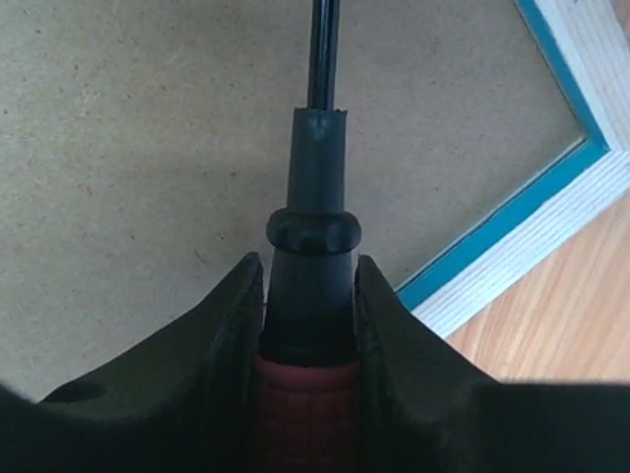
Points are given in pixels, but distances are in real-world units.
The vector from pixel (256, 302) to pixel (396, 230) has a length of 4.9 cm.
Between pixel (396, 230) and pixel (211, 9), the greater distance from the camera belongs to pixel (396, 230).
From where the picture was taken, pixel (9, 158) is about 12.5 cm away.
